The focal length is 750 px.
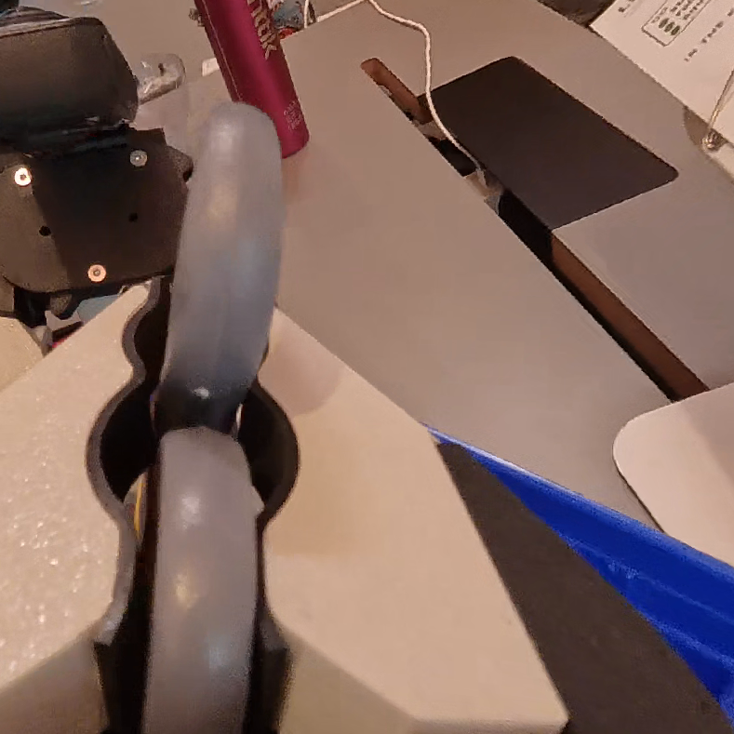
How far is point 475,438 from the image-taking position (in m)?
0.471

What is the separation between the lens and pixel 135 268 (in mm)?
241

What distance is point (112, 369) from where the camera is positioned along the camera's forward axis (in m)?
0.101

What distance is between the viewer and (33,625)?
0.214ft

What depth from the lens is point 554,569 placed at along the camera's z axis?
8.5 cm

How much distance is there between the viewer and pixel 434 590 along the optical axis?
79mm
